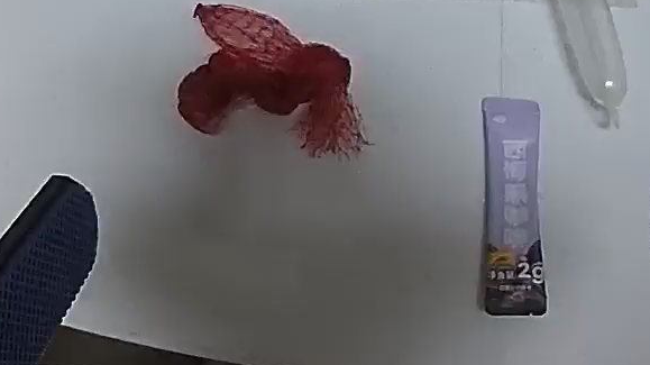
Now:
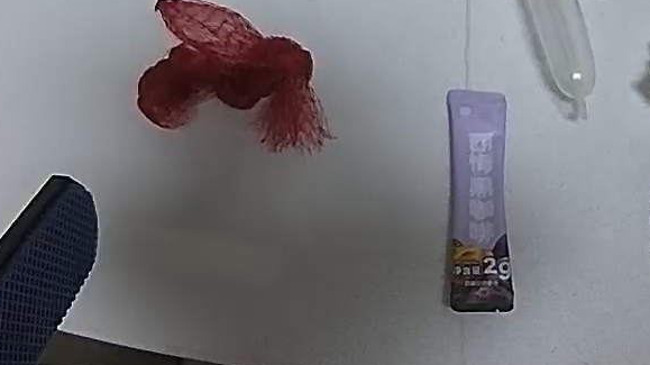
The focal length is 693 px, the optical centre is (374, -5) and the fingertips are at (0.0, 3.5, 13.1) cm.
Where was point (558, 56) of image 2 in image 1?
[590, 65]
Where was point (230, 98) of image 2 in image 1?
[269, 104]
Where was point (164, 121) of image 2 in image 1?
[205, 127]
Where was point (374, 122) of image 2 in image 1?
[410, 129]
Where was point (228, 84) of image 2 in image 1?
[267, 90]
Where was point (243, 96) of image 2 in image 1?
[282, 102]
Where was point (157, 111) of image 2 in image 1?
[198, 116]
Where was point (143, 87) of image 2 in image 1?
[183, 92]
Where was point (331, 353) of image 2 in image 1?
[366, 356]
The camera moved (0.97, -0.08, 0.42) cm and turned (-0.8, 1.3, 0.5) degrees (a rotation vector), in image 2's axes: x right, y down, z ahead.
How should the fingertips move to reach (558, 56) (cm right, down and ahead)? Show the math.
Same point in image 1: (590, 65)
Lens distortion: too large to triangulate
Depth: about 33.5 cm
Right of the camera: about 9.2 cm
Down from the camera: about 3.0 cm
From the fingertips = (right, down, depth) - fingertips = (9.2, 3.0, 33.5) - (0.0, 3.5, 13.1) = (9.2, -0.5, 20.4) cm
Between the fingers? no
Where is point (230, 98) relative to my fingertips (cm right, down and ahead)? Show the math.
Same point in image 1: (269, 104)
Lens distortion: small
Corrected for the turn = (269, 104) rotated by (0.8, -1.3, -0.5) degrees = (254, 95)
Disparity in x = 254 - 230 = 24 px
Pixels from centre = 254 - 374 = -120 px
Depth = (focal length * move right - pixels from centre * move ahead) / disparity = (693 * 0.97 - (-120) * 0.42) / 24 = (672.21 - (-50.4)) / 24 = 722.61 / 24 = 30.1 cm
Right of the camera: about -6.4 cm
Down from the camera: about 4.6 cm
From the fingertips = (right, down, depth) - fingertips = (-6.4, 4.6, 30.1) - (0.0, 3.5, 13.1) = (-6.4, 1.1, 17.0) cm
Between the fingers? no
